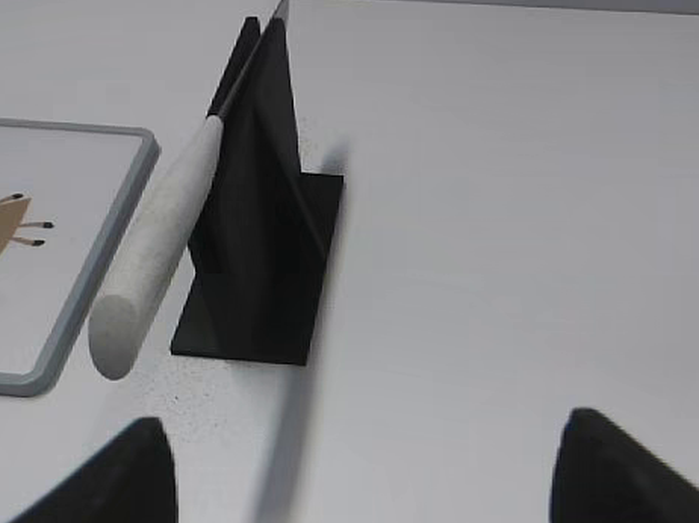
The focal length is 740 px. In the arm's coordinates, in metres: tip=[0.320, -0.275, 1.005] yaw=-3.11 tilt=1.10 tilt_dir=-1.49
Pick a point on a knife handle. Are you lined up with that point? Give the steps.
Knife handle: pixel (161, 235)
Where the gripper would land, going straight down: below the picture
Offset right in the picture ~ -0.082 m
Offset up in the picture ~ 0.143 m
Picture right, in the arm's axes = (cos(yaw), sin(yaw)) = (cos(-3.11), sin(-3.11)) = (-1.000, -0.032)
Picture up, in the arm's axes = (-sin(yaw), cos(yaw)) = (0.032, -1.000)
Move = offset right * picture right + offset up * picture up = -0.082 * (-1.000, -0.032) + 0.143 * (0.032, -1.000) = (0.087, -0.140) m
New position = tip + move = (0.320, -0.275) + (0.087, -0.140) = (0.407, -0.415) m
Length of the move = sqrt(0.087**2 + (-0.140)**2) = 0.165 m
Lined up (within 0.02 m)? 0.165 >= 0.02, so no
